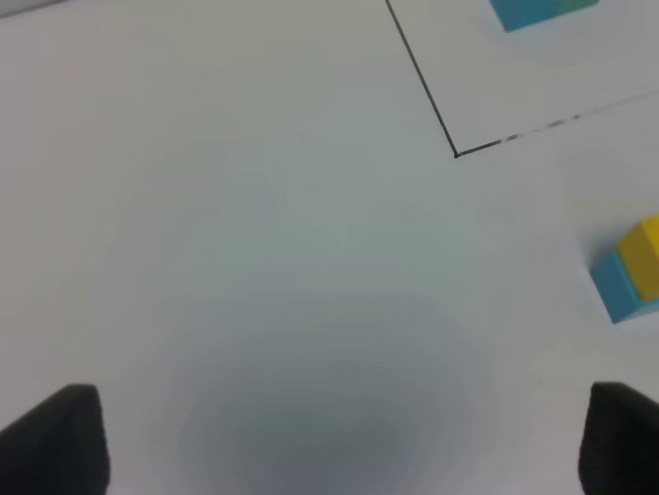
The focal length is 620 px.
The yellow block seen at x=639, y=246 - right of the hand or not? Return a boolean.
True
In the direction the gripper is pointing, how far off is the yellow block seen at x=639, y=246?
9.4in.
